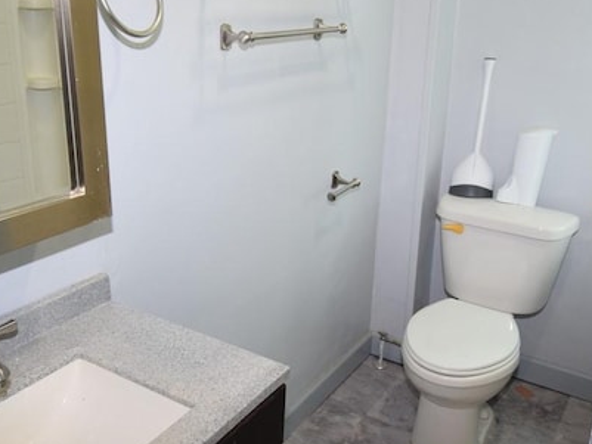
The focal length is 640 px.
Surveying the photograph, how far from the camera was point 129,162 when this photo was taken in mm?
1386

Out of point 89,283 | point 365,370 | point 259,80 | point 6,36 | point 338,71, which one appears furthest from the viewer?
point 365,370

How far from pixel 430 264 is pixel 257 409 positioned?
5.86ft

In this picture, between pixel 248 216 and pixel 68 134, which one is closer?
pixel 68 134

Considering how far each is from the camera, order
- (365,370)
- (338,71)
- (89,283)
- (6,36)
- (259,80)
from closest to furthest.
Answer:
1. (6,36)
2. (89,283)
3. (259,80)
4. (338,71)
5. (365,370)

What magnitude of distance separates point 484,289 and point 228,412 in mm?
1564

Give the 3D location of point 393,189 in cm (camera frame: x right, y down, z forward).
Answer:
(39, -13, 258)

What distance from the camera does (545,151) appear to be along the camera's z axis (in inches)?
92.8

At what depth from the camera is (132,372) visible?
1154 mm

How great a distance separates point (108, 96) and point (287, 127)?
71 cm

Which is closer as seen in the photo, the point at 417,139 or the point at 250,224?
the point at 250,224

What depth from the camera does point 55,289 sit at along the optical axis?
4.24 feet

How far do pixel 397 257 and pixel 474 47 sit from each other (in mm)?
875

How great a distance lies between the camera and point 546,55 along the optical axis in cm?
235

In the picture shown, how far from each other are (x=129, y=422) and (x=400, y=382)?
5.76 feet

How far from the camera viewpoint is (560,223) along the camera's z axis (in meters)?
2.26

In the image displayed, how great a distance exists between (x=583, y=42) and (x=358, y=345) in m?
1.45

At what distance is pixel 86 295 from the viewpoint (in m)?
1.35

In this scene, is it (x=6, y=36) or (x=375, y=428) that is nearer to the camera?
(x=6, y=36)

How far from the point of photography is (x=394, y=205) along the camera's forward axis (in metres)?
2.60

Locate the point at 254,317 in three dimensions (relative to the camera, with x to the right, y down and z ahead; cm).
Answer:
(-13, 30, 197)

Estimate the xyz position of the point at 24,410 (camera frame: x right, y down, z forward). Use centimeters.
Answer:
(-49, 34, 112)

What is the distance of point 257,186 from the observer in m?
1.84
